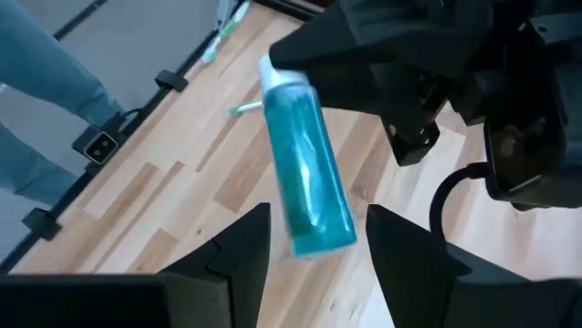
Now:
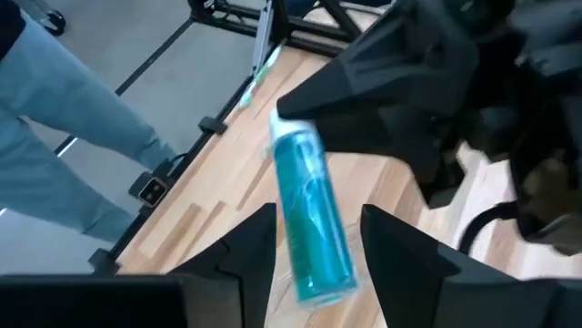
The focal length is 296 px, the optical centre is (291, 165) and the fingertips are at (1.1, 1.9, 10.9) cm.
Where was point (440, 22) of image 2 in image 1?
out of view
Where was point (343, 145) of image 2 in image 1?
[332, 100]
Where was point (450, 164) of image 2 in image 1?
[429, 124]
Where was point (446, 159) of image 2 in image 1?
[427, 119]
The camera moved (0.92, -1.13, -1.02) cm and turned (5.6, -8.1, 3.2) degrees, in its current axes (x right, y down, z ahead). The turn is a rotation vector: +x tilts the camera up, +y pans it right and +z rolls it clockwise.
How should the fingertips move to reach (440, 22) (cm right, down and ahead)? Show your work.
In image 1: out of view, so can't triangulate
Depth ≈ 10.6 cm
Right of the camera = (x - centre x) · depth / focal length = (440 - 291) · 10.6 / 296 = 5.3 cm
Down from the camera = (y - centre y) · depth / focal length = (22 - 165) · 10.6 / 296 = -5.1 cm
From the fingertips = (right, down, depth) - fingertips = (5.3, -5.1, 10.6) - (1.1, 1.9, 10.9) = (4.2, -7.0, -0.3) cm
Between the fingers? no
